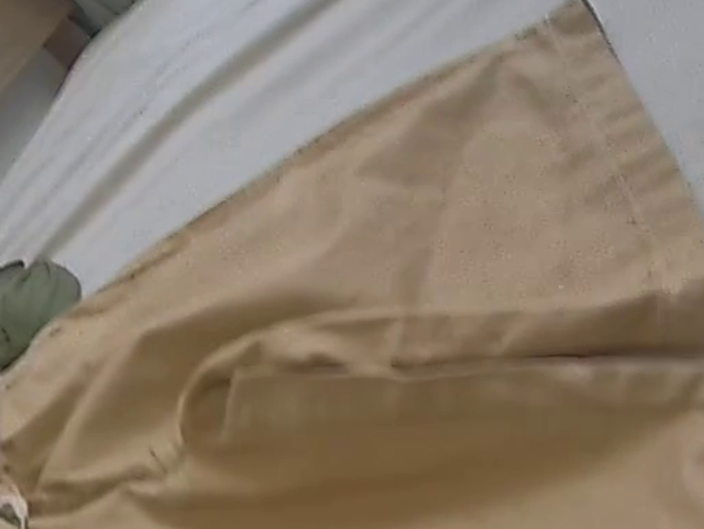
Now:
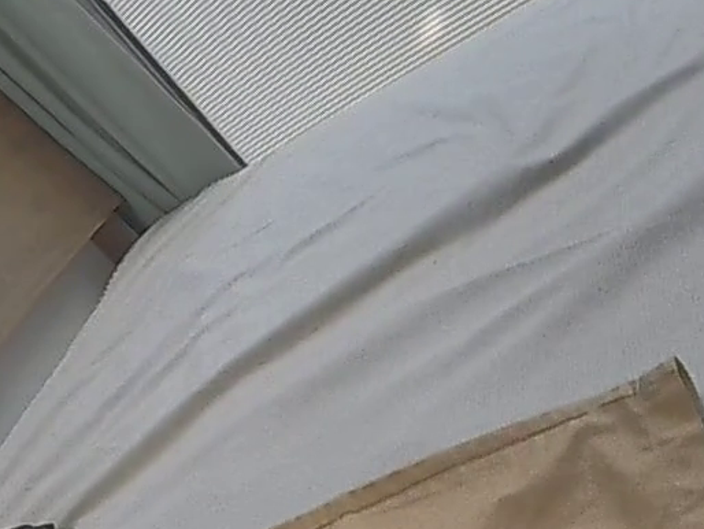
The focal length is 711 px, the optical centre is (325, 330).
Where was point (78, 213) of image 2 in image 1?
[31, 18]
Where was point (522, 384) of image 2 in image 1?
[449, 46]
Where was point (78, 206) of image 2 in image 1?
[31, 12]
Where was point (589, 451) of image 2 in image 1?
[504, 68]
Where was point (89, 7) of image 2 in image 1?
out of view
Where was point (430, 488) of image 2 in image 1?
[366, 126]
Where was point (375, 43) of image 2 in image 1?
out of view
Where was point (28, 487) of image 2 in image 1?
out of view
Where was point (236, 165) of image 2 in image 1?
out of view
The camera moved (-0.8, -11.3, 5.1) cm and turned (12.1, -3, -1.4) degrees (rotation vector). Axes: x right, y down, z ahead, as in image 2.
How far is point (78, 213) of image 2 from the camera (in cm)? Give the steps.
In image 1: (31, 18)
Lens distortion: too large to triangulate
Depth by eye ≈ 138.3 cm
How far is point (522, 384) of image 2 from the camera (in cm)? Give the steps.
In image 1: (449, 46)
Lens distortion: too large to triangulate
Depth by eye ≈ 39.4 cm
